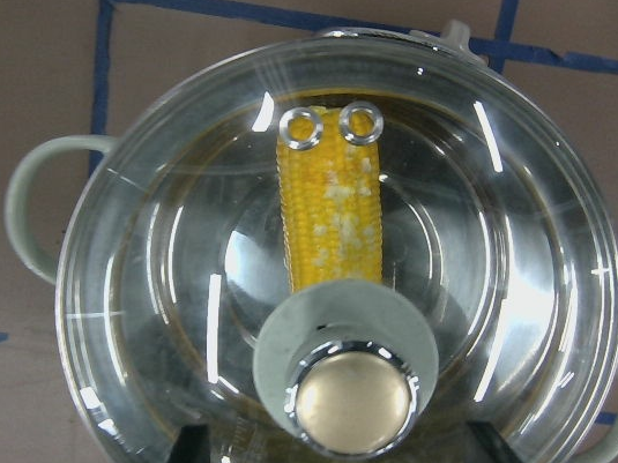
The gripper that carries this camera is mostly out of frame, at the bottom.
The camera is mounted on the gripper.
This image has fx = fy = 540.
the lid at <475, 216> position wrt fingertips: Right by 8.5 cm / up by 6.2 cm / forward by 13.7 cm.
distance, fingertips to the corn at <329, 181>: 11.8 cm.
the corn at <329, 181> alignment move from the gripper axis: Right by 0.3 cm / up by 8.0 cm.
